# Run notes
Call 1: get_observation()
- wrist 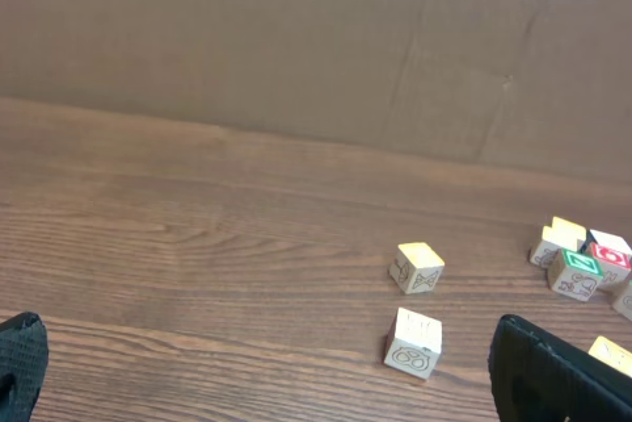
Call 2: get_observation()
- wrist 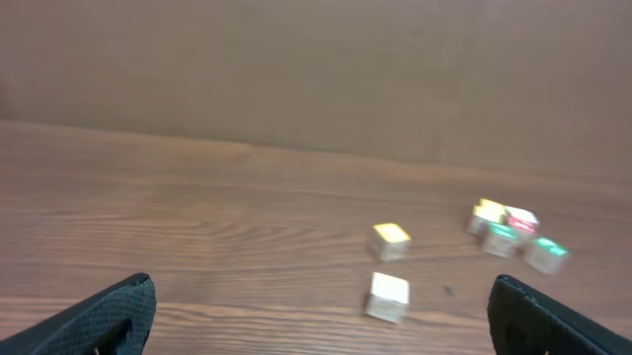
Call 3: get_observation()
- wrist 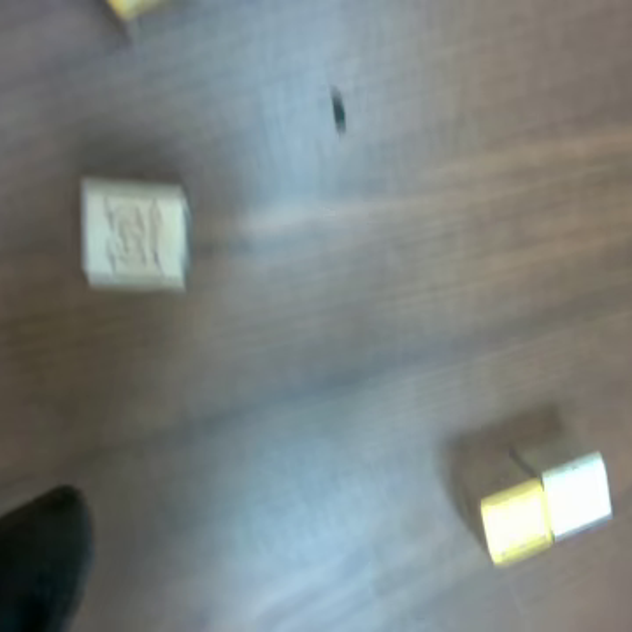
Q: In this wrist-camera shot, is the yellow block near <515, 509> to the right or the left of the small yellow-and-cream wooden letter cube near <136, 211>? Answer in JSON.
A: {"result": "right"}
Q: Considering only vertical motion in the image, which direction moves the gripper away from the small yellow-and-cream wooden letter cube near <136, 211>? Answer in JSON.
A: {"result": "down"}
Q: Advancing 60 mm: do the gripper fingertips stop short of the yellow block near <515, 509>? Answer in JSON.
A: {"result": true}
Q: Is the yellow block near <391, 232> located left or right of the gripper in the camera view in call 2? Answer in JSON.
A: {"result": "right"}
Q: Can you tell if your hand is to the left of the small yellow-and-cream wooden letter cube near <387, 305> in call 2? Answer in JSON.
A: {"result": true}
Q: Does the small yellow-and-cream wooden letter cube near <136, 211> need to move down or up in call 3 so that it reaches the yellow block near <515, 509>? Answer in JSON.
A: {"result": "down"}
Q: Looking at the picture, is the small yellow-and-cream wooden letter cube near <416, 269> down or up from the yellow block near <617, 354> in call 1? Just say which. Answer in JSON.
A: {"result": "up"}
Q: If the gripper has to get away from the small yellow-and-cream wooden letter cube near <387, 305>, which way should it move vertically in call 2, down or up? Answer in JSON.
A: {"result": "up"}
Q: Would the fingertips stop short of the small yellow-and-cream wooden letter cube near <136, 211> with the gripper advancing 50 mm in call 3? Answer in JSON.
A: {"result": true}
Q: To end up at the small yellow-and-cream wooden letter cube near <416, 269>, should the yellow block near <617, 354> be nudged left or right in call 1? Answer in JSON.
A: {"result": "left"}
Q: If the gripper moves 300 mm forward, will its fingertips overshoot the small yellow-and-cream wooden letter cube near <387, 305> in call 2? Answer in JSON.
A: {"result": true}
